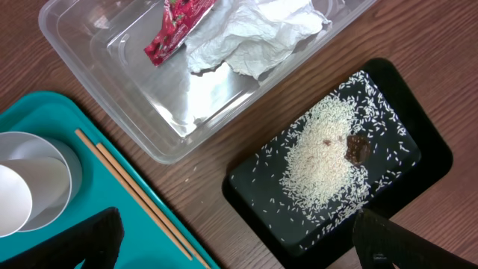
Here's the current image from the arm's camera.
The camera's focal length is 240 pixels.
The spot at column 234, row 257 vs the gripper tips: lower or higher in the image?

lower

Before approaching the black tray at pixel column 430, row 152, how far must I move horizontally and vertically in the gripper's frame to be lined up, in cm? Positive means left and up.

-28, -10

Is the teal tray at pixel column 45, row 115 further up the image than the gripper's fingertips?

yes

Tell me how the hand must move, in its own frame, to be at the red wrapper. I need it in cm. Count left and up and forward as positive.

9, 5, 24

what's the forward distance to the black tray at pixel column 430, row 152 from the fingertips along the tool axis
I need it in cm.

23

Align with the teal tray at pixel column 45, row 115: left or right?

left

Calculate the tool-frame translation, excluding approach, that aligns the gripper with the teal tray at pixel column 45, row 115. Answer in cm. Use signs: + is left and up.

26, -4

